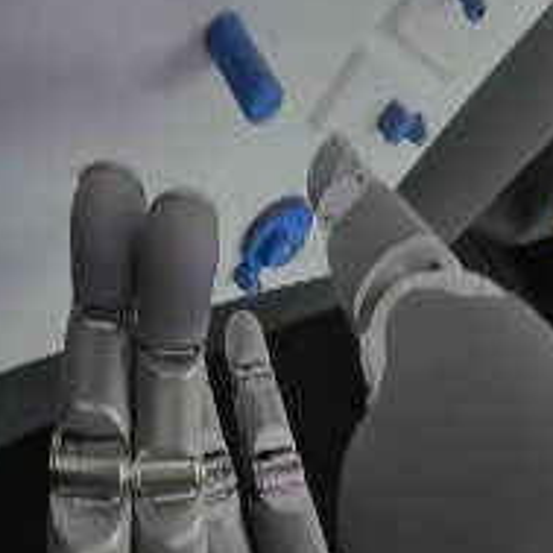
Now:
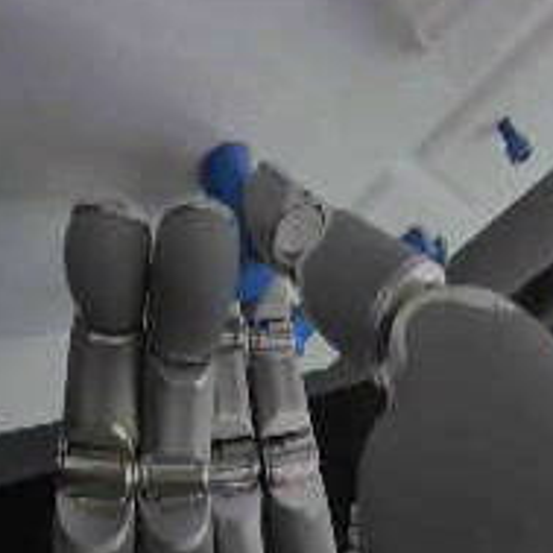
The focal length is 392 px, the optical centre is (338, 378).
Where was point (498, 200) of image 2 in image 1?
[470, 72]
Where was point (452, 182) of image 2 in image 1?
[421, 53]
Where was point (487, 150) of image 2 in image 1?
[449, 15]
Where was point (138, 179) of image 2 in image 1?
[150, 62]
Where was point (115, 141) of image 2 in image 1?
[131, 26]
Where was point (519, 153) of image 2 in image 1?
[477, 11]
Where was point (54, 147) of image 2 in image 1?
[82, 34]
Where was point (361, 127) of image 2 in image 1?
[333, 3]
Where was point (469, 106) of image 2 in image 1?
out of view
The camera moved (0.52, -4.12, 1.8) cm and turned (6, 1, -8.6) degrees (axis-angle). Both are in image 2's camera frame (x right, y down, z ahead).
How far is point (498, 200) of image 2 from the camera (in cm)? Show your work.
Same point in image 1: (470, 72)
Lens distortion: too large to triangulate
Estimated depth ~ 28.5 cm
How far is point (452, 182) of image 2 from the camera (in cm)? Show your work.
Same point in image 1: (421, 53)
Lens distortion: too large to triangulate
Estimated depth ~ 22.1 cm
